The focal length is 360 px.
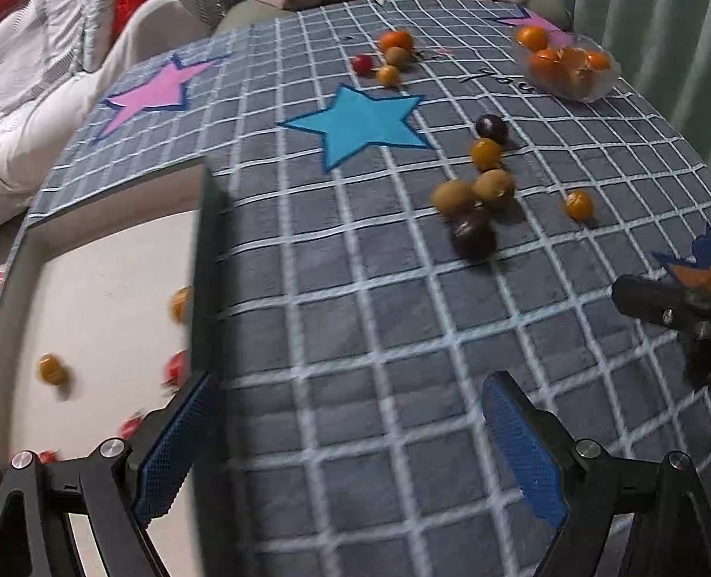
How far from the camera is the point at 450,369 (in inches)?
6.64

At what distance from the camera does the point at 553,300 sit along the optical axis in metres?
0.180

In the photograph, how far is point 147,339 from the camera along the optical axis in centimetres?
18.8

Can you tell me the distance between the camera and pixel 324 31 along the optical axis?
0.408 metres

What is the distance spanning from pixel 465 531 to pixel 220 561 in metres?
0.108

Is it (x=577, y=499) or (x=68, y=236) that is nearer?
(x=577, y=499)

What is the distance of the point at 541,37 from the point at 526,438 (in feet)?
1.267

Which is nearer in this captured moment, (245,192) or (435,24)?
(245,192)

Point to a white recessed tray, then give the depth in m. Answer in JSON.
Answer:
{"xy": [103, 296], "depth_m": 0.208}

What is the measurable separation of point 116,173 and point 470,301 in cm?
34.3

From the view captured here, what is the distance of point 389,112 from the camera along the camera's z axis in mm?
280

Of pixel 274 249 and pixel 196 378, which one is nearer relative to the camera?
pixel 196 378

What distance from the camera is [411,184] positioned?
0.233 meters

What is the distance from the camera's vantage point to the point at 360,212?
0.224m

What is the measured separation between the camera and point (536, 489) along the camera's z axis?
0.069m

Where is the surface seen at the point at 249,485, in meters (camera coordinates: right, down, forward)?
(-0.050, 0.095, 0.147)

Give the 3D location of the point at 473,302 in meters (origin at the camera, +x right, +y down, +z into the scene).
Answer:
(0.063, 0.008, 0.186)

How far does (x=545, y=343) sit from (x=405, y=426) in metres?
0.085
